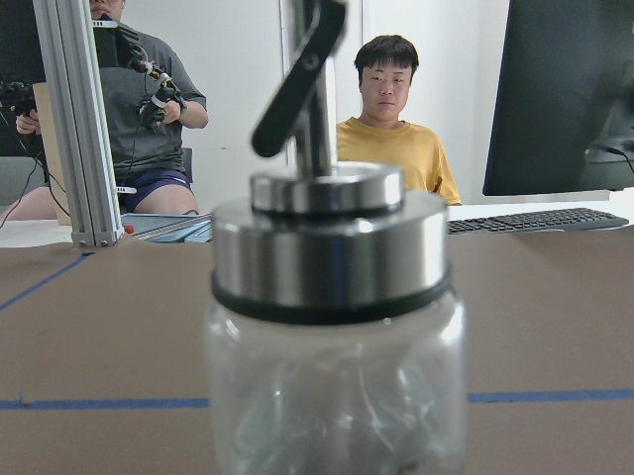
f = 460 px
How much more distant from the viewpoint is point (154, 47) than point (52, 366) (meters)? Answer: 1.26 m
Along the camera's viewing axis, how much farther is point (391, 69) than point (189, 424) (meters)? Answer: 1.18 m
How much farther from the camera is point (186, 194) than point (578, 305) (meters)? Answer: 1.12 m
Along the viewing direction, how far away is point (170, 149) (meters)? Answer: 1.70 m
